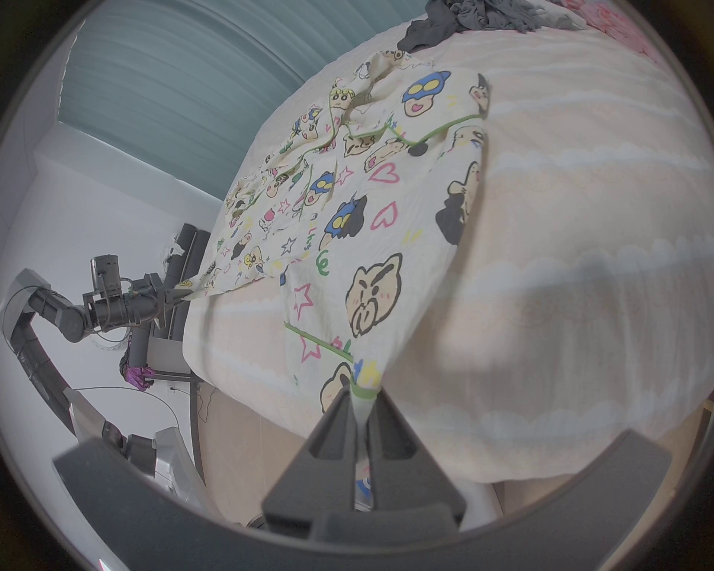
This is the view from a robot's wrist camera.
<question>how far away is pixel [331, 313] from the camera in this shot
Use cm. Number only.</question>
<answer>12.4</answer>
<question>Depth comparison between pixel [221, 184] and pixel [521, 328]: which is farther?</question>
<answer>pixel [221, 184]</answer>
<question>Is pixel [379, 267] less than 6 centimeters away from where the picture was taken? Answer yes or no.</question>
<answer>No.</answer>
<question>Pixel [376, 107] closer than pixel [187, 218]? Answer yes or no.</question>
<answer>Yes.</answer>
<question>I want to know how far pixel [212, 422] is from the camera. Use cm. Number only.</question>
<answer>122.9</answer>
